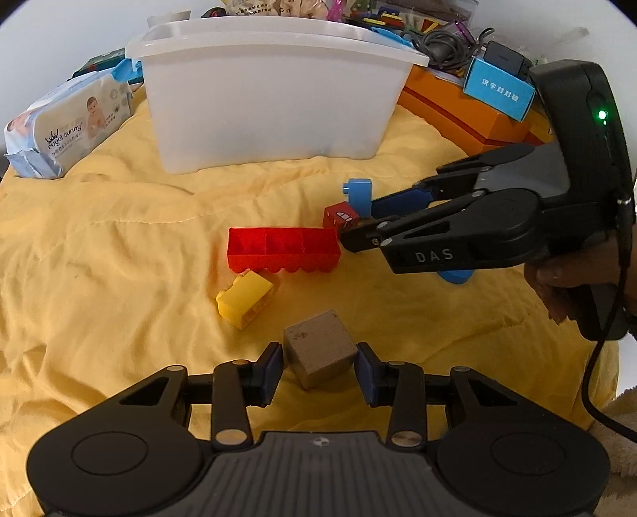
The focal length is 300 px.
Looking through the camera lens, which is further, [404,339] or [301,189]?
[301,189]

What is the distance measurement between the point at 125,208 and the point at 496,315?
0.317 metres

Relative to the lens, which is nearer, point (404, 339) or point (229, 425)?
point (229, 425)

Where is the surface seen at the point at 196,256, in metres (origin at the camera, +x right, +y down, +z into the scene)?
(-0.085, -0.018, 0.194)

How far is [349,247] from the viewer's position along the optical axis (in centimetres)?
21.0

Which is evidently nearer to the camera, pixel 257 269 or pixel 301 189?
pixel 257 269

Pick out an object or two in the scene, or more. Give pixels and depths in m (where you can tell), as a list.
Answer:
- wooden cube (320, 354): 0.138 m
- long red brick (282, 248): 0.187 m
- blue disc (458, 274)
- big white bin (271, 99): 0.222 m
- yellow brick (245, 298): 0.171 m
- yellow cloth (120, 247): 0.185 m

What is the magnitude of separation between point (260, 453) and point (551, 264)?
6.41 inches

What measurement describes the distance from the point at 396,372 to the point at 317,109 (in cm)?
24.3

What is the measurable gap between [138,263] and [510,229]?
0.725 feet

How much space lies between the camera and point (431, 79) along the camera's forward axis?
0.375m

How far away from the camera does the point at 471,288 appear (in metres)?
0.222

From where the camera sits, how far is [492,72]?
0.280m

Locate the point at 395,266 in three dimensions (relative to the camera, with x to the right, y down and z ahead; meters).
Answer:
(0.041, -0.008, 0.155)

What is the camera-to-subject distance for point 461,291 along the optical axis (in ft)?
0.718

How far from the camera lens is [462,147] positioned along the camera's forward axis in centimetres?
38.2

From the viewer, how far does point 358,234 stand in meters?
0.199

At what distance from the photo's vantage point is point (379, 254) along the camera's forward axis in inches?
8.96
